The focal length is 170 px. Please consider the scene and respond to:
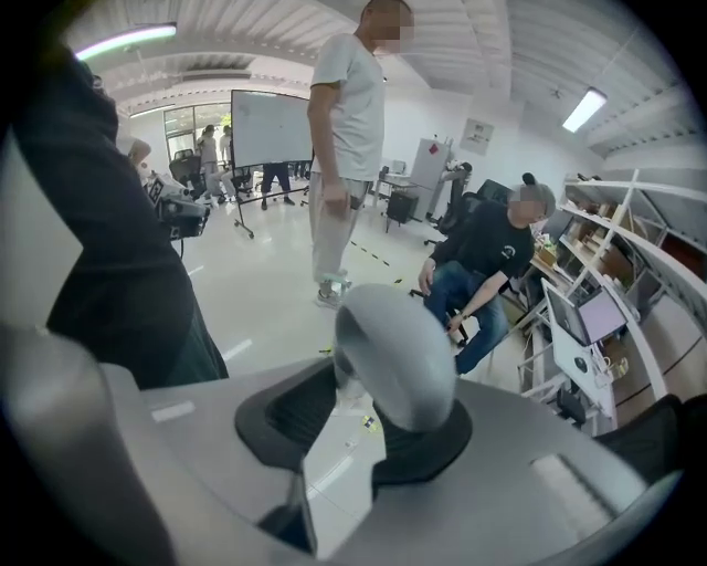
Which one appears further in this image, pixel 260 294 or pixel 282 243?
pixel 282 243

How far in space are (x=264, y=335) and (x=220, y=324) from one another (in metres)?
0.395

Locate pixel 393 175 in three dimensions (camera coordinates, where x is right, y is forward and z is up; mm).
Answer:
(654, 2530, 1786)

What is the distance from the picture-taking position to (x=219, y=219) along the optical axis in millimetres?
2171

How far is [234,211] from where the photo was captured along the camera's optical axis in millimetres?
2415

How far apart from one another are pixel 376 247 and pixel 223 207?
2942 millimetres

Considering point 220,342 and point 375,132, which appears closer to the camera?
point 375,132

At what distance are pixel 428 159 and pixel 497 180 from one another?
1.279 meters

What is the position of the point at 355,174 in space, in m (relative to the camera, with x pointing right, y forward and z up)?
(-0.001, 0.682, 0.481)

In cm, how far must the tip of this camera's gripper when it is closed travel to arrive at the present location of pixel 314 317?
119.5

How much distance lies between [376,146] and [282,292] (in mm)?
1252

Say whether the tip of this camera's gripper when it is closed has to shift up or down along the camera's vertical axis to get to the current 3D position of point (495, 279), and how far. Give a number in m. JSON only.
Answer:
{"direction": "up", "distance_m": 0.059}

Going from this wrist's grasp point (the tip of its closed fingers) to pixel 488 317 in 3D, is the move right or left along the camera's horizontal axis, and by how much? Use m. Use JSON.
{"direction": "right", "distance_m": 0.746}

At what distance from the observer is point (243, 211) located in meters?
2.426

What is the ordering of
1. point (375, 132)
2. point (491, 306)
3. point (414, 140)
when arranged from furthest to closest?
point (414, 140), point (491, 306), point (375, 132)

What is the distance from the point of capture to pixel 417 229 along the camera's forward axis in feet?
9.191

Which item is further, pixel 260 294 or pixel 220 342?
pixel 260 294

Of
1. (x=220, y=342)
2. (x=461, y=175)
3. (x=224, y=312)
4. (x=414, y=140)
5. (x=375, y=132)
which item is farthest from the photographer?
(x=414, y=140)

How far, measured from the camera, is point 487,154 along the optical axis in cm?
198.5

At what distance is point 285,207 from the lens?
2706mm

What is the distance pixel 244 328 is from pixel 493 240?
5.714ft

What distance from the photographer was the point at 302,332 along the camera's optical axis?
1.133 m

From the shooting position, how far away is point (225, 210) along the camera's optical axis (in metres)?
2.425

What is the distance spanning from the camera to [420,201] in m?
2.846

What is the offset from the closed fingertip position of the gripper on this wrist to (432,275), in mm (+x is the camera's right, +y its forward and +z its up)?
(439, 779, 77)

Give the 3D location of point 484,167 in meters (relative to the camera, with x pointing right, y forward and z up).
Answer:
(2.232, 2.125, 1.951)

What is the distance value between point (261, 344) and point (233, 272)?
34.57 inches
